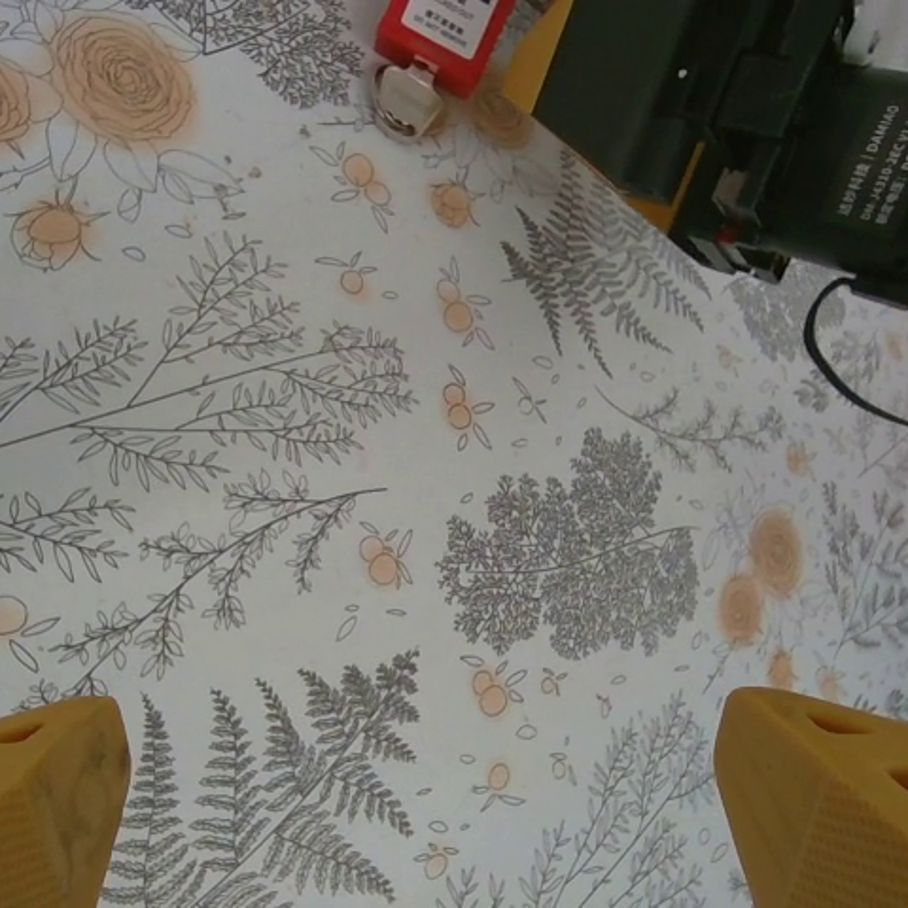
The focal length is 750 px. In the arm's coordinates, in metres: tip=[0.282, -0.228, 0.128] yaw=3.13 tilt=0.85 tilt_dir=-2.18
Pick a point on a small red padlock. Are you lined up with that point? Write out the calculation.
Small red padlock: at (441, 36)
Going straight down, the gripper lands at: (171, 681)
Offset right in the picture ≈ 0.073 m
Offset up in the picture ≈ 0.210 m
Picture right, in the arm's axes = (cos(yaw), sin(yaw)) = (cos(3.13), sin(3.13)) = (-1.000, 0.012)
Picture up, in the arm's axes = (-sin(yaw), cos(yaw)) = (-0.012, -1.000)
Move = offset right * picture right + offset up * picture up = 0.073 * (-1.000, 0.012) + 0.210 * (-0.012, -1.000) = (-0.076, -0.209) m
Goal = tip + move = (0.282, -0.228) + (-0.076, -0.209) = (0.206, -0.437) m
Length of the move = sqrt((-0.076)^2 + (-0.209)^2) = 0.222 m
Lined up (within 0.02 m)? 0.222 >= 0.02, so no
